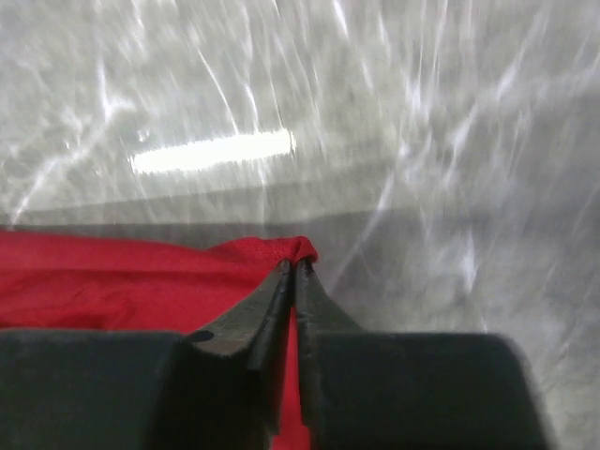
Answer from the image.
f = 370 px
Left or right of the gripper: the red cloth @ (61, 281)?

Left.

Given the gripper's current pointing direction, how far ahead of the fingertips is the red cloth?

3.6 centimeters.

